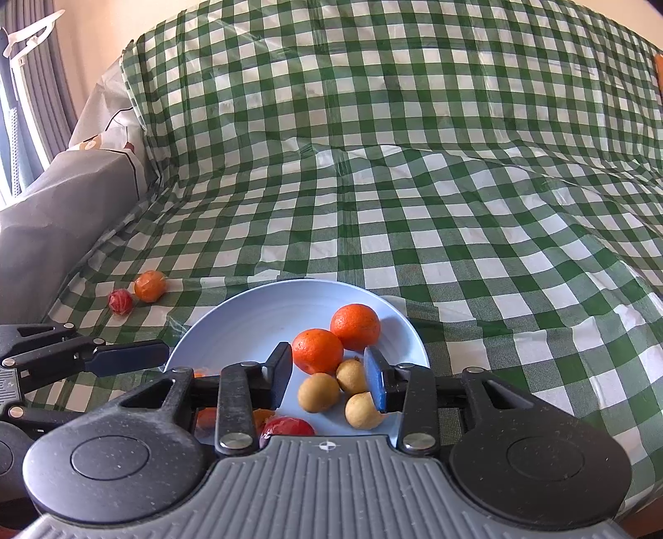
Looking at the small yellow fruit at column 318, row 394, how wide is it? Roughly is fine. Something like 0.03 m.
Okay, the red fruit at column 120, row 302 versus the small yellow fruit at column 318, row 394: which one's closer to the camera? The nearer one is the small yellow fruit.
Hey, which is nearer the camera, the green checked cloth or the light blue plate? the light blue plate
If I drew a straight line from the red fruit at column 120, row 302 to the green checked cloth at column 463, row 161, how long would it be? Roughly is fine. They're about 0.53 m apart.
